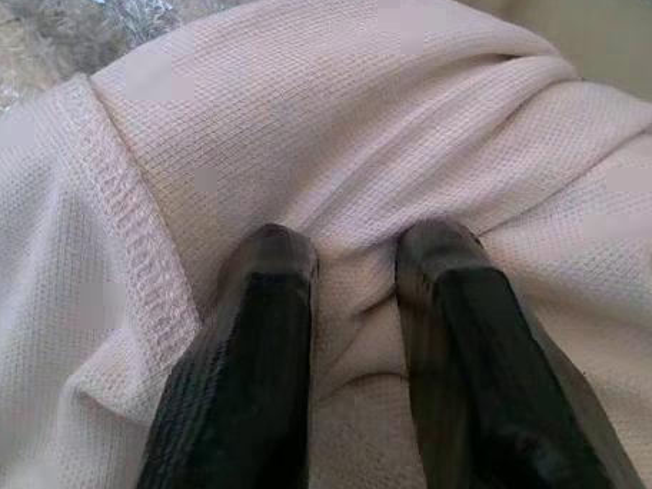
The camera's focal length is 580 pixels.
What's nearer the camera in this picture, the spot at pixel (x=93, y=462) or the spot at pixel (x=483, y=27)?
The spot at pixel (x=93, y=462)
I want to know how far the spot at pixel (x=329, y=229) is from the camera.
About 10.1 cm
What's the distance to the spot at pixel (x=255, y=209) from the camera position?
About 9.7 cm
Estimate the camera's range to the spot at pixel (x=408, y=485).
About 9.0 cm
Say the depth of the spot at pixel (x=176, y=36).
About 9.8 cm
Report the depth value at the spot at pixel (x=56, y=416).
About 9.4 cm
What is the distance between the spot at pixel (x=255, y=209) and the spot at pixel (x=408, y=485), measured point to point?
About 4.9 cm
